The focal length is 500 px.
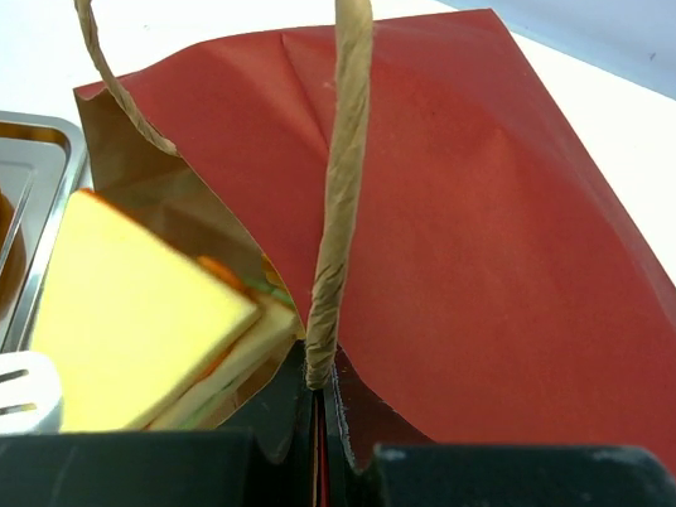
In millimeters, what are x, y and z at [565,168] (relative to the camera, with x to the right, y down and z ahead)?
(157, -59, 348)

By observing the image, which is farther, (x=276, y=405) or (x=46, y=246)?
(x=46, y=246)

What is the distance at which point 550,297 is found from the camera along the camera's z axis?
0.968ft

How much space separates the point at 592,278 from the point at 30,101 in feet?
1.519

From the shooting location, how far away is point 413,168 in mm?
300

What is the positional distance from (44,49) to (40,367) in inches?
14.38

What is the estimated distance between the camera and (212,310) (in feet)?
0.634

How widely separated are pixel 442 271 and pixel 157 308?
0.151 meters

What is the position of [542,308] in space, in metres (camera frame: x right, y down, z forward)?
(0.119, 0.032, 0.290)

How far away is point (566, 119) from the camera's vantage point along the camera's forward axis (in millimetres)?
407

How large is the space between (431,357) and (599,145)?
284mm

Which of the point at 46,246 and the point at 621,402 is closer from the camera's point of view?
the point at 621,402

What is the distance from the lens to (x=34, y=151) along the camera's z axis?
0.403 m

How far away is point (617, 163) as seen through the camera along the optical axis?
416mm

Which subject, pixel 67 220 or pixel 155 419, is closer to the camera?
pixel 155 419

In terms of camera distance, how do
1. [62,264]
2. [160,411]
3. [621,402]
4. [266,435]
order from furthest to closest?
[621,402] → [62,264] → [160,411] → [266,435]

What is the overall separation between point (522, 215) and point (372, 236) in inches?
4.31

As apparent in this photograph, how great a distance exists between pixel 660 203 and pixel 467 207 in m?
0.208

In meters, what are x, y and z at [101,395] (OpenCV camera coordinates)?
(-0.094, 0.056, 0.192)

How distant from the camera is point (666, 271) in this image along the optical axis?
0.378 m

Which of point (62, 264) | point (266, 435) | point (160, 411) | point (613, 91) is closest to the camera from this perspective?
point (266, 435)

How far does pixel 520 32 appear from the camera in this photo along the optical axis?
467mm

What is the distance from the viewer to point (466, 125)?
0.321 meters
